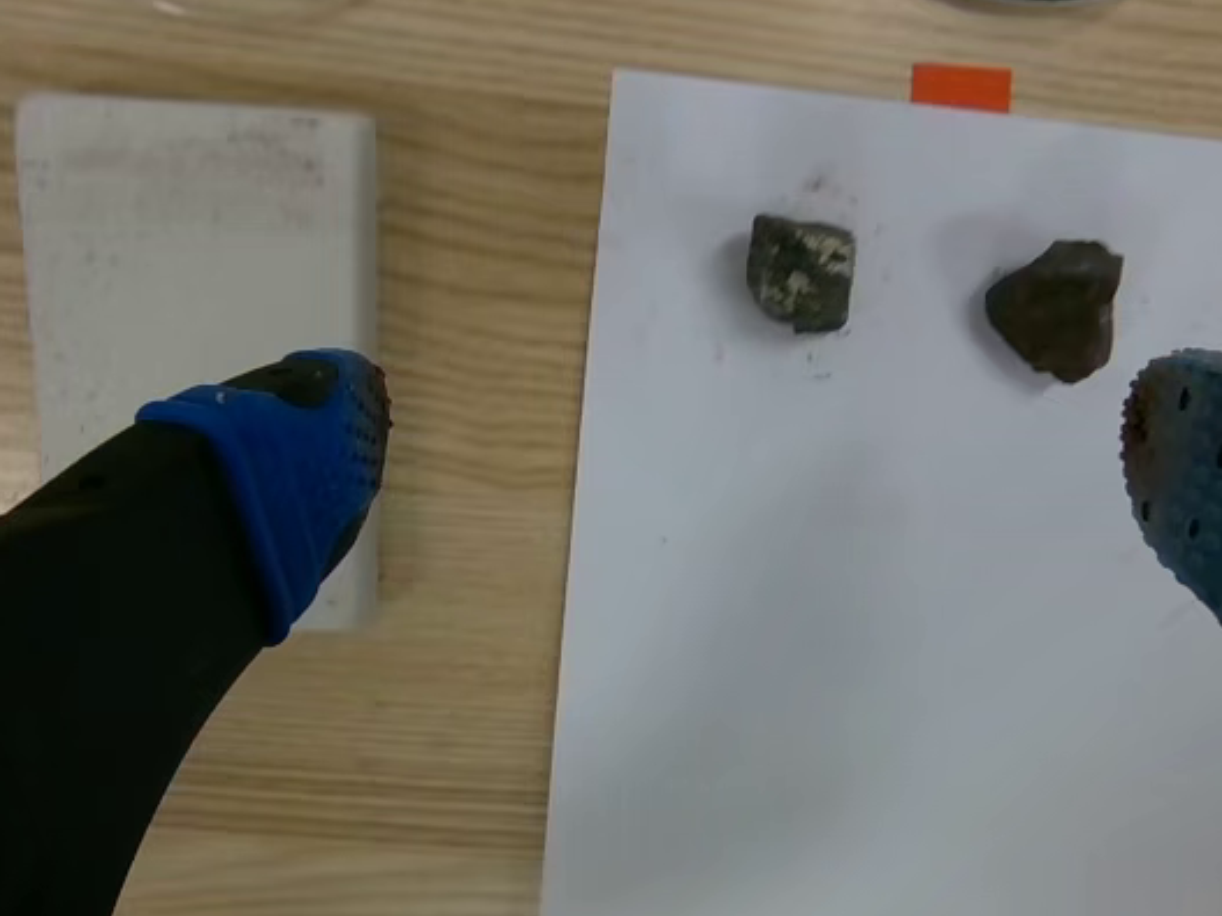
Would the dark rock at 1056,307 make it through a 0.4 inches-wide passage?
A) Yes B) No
B) No
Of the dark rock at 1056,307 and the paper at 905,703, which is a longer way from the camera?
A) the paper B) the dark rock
A) the paper
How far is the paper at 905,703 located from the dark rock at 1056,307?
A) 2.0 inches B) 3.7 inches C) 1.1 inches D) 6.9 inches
B) 3.7 inches
